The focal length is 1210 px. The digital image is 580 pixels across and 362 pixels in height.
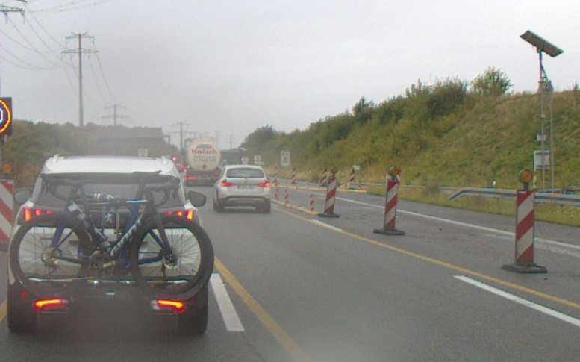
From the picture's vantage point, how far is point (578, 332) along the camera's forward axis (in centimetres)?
1182

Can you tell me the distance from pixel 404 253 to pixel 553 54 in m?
28.6

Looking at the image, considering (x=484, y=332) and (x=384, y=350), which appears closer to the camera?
(x=384, y=350)

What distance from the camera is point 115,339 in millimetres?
9408

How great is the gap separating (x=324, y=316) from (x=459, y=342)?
1.90m

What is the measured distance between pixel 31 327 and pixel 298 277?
7467mm

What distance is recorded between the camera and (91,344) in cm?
952

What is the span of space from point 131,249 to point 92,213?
594mm

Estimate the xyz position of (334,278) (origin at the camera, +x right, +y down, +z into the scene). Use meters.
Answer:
(0.58, 1.27, 16.70)

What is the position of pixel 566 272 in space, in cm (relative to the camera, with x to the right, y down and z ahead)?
(406, 128, 1857)

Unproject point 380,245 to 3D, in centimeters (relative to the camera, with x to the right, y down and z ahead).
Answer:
(173, 119, 2389)

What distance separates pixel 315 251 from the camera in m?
21.9

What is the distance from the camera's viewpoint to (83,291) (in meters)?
9.44

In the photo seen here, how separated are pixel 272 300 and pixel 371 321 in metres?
1.99

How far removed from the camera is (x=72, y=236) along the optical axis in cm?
1001

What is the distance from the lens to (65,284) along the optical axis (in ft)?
31.4

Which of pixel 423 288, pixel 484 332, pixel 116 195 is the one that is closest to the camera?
pixel 116 195

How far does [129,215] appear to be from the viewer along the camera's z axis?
1009 centimetres

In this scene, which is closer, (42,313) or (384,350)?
(42,313)

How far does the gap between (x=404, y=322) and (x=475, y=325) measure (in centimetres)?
70

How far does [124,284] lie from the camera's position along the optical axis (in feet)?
31.9

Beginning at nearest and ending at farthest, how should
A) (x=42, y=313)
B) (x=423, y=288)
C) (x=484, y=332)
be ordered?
1. (x=42, y=313)
2. (x=484, y=332)
3. (x=423, y=288)
